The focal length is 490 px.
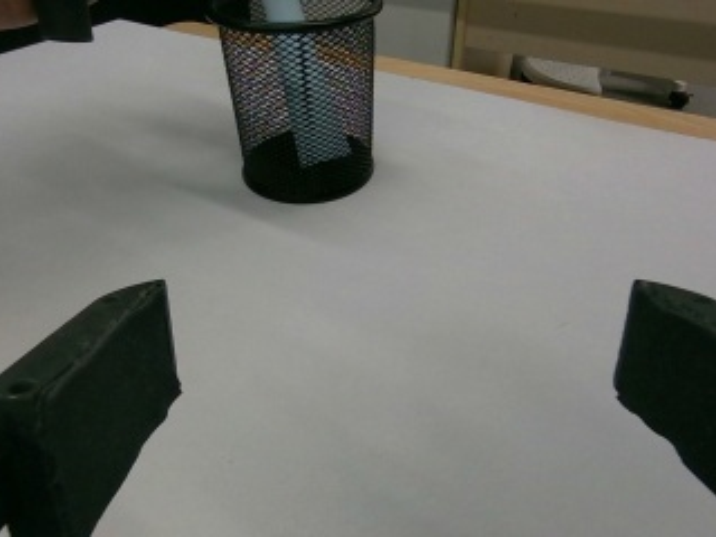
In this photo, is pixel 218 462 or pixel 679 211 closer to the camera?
pixel 218 462

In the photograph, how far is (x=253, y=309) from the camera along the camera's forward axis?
0.218m

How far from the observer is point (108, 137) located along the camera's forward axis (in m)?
0.349

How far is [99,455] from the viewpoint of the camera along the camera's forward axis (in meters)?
0.066

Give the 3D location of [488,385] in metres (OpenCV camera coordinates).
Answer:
(0.050, 0.045, 0.187)

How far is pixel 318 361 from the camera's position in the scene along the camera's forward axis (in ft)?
0.645

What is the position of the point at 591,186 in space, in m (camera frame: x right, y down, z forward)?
(0.139, -0.049, 0.291)

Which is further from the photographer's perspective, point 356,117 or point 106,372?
point 356,117

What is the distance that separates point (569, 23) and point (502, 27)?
17.7 cm

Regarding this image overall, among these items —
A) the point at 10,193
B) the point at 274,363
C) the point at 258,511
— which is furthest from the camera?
the point at 10,193

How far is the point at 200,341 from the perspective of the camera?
8.05 inches

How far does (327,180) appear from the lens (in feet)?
0.907

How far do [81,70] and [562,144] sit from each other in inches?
17.09

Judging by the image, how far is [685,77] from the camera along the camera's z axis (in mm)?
1195

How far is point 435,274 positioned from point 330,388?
0.081 m

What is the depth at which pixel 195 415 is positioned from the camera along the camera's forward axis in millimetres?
178

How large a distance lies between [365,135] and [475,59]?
1.430m
